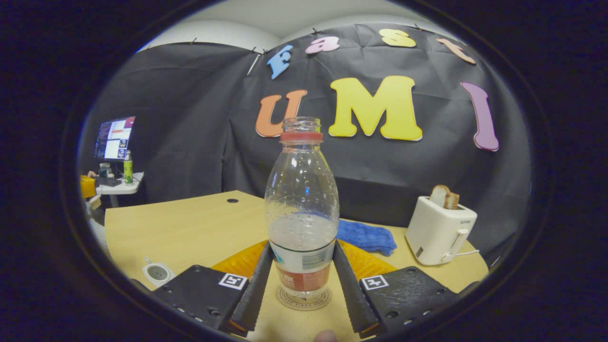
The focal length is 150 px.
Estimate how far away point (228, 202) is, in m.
0.666
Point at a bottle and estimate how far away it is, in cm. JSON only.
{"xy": [300, 197], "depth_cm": 9.9}
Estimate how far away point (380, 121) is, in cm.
48.1
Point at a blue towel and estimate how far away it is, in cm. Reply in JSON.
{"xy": [370, 238], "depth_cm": 37.6}
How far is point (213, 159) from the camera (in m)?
1.002
